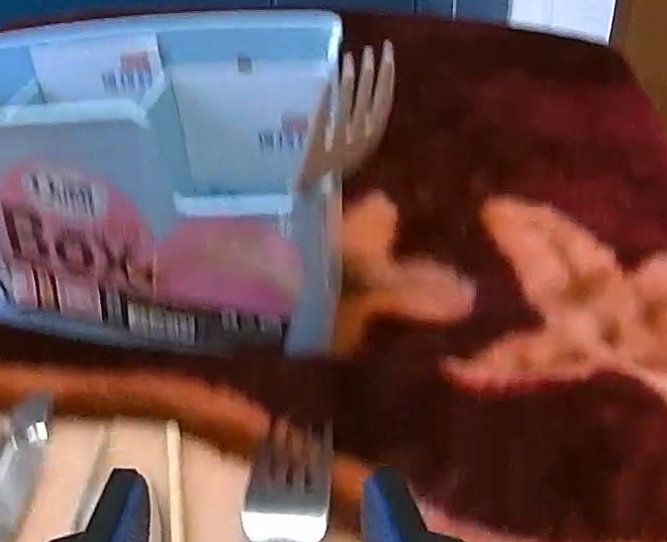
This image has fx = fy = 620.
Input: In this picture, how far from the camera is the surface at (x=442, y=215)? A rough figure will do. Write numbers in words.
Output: Twenty-nine centimetres.
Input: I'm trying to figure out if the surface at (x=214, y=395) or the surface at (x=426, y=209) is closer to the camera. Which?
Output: The surface at (x=214, y=395).
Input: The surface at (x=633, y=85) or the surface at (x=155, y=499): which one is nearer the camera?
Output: The surface at (x=155, y=499).
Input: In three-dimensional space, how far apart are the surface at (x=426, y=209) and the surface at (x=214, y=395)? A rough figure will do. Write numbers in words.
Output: Thirteen centimetres.
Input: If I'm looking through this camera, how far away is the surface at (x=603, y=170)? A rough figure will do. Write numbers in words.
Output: Thirty-one centimetres.
